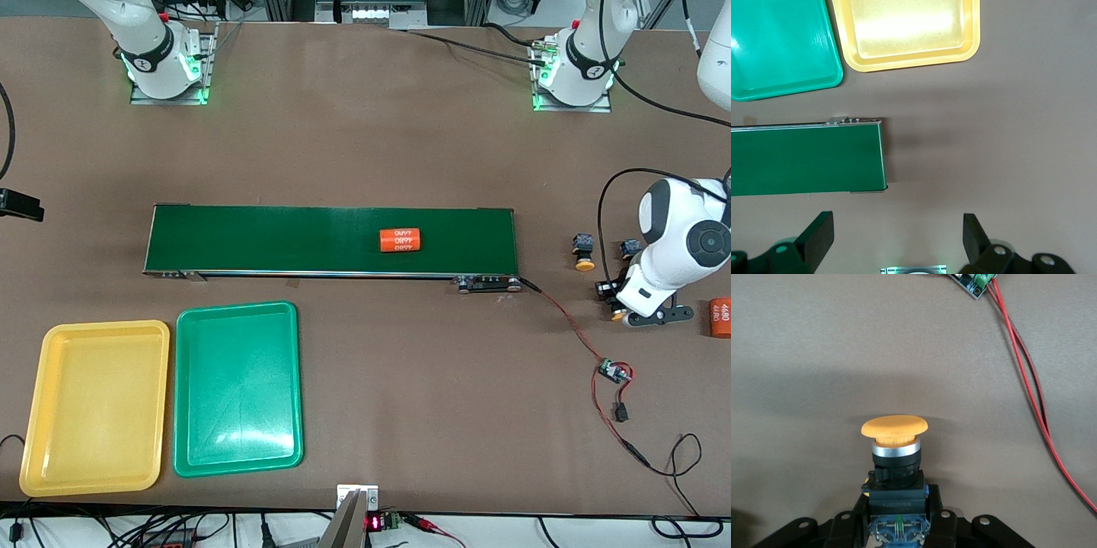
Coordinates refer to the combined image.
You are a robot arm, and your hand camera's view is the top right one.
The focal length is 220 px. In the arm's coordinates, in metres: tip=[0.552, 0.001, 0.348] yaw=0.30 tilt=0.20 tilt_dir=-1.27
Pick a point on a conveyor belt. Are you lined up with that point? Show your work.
Conveyor belt: pixel (806, 160)
Going straight down, the gripper lands at: (908, 116)
Error right in the image ≈ -0.212 m
Error up in the image ≈ -0.077 m
Image right, in the arm's axes = (cos(yaw), sin(yaw)) = (cos(0.30), sin(0.30)) = (0.955, 0.296)
Image up, in the arm's axes = (-sin(yaw), cos(yaw)) = (-0.296, 0.955)
Move = error right × image right + error up × image up = -0.212 × (0.955, 0.296) + (-0.077) × (-0.296, 0.955) = (-0.180, -0.136) m
New position = tip + move = (0.552, 0.001) + (-0.180, -0.136) = (0.372, -0.135) m
Length of the move = √((-0.180)² + (-0.136)²) = 0.226 m
Lined up (within 0.02 m)? 0.226 ≥ 0.02, so no
